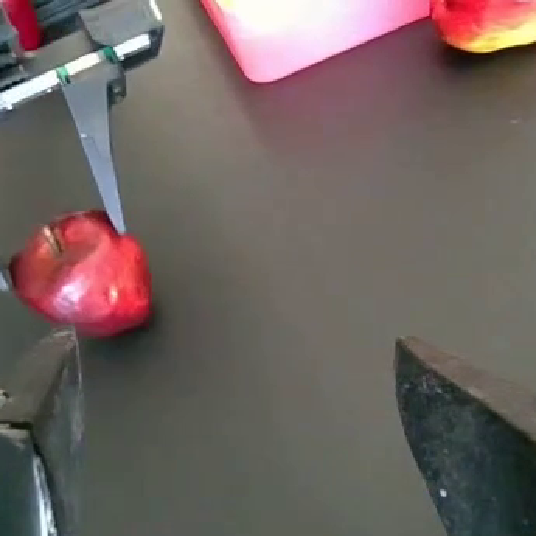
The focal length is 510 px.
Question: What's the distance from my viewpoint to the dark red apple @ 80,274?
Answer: The dark red apple @ 80,274 sits about 25.1 cm away.

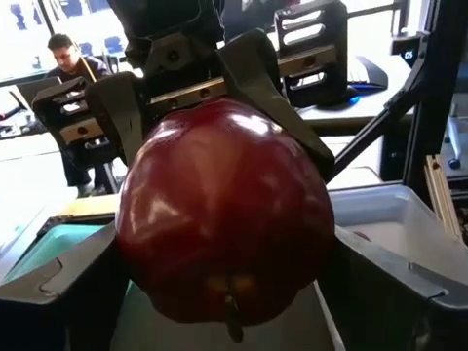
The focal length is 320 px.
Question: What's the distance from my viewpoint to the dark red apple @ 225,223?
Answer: The dark red apple @ 225,223 sits about 7.5 cm away.

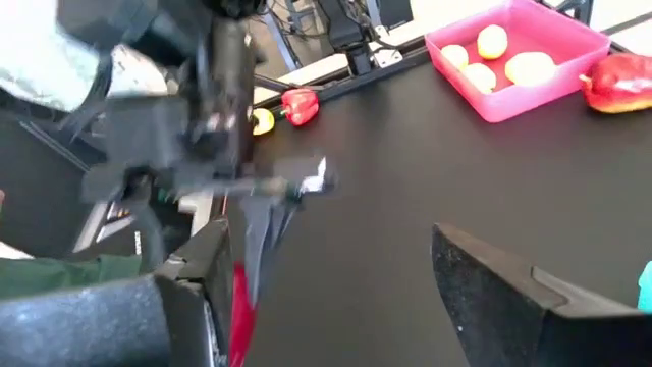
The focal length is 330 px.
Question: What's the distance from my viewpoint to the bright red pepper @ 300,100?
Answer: The bright red pepper @ 300,100 sits about 71.1 cm away.

